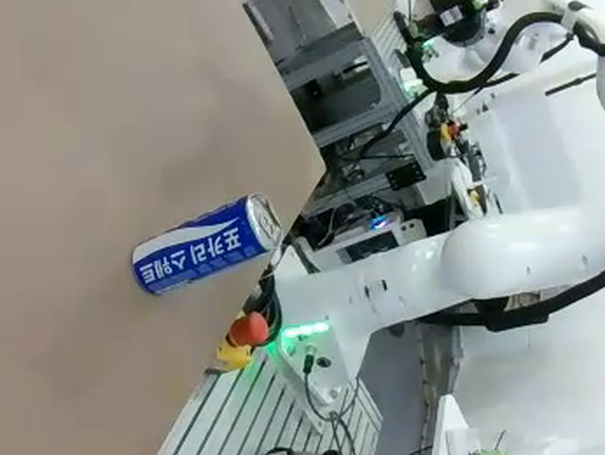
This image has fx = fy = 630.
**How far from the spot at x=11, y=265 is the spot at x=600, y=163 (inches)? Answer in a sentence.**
From the spot at x=600, y=163 to the spot at x=11, y=265 it is 144.3 in.

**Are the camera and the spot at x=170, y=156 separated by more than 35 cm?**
Yes.

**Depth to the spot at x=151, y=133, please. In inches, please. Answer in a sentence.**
The spot at x=151, y=133 sits 28.6 in from the camera.

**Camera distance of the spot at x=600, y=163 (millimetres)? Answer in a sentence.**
The camera sees the spot at x=600, y=163 at a depth of 3500 mm.

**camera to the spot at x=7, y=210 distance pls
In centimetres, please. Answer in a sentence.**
The spot at x=7, y=210 sits 47.4 cm from the camera.

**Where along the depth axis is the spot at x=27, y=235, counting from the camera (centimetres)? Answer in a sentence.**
Seen from the camera, the spot at x=27, y=235 lies at a depth of 48.7 cm.

